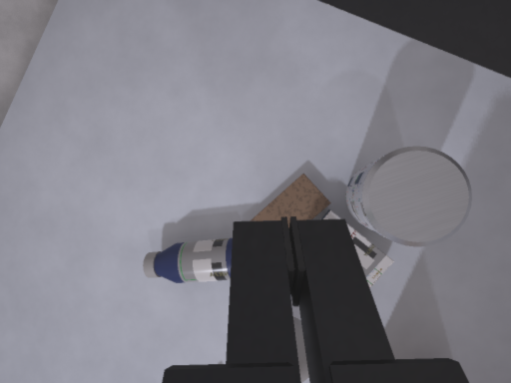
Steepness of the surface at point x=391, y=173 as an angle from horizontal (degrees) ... 0
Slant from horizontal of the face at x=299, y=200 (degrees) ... 0
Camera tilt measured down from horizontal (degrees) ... 79
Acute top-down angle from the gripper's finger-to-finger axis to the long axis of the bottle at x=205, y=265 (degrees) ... 5
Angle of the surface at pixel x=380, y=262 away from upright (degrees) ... 90
